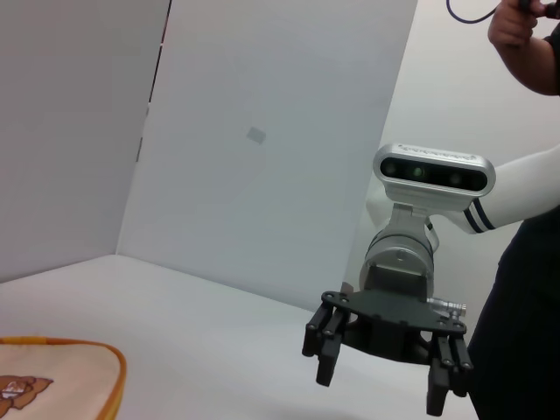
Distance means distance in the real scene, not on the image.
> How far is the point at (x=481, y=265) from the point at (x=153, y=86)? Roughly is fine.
45 inches
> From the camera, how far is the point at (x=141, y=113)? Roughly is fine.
36 inches
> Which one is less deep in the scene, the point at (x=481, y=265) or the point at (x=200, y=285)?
the point at (x=200, y=285)
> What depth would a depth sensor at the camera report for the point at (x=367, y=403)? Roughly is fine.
23 inches
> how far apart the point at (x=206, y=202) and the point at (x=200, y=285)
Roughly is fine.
6 inches
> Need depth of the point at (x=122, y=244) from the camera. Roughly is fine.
38 inches
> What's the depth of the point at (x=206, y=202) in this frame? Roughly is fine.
37 inches
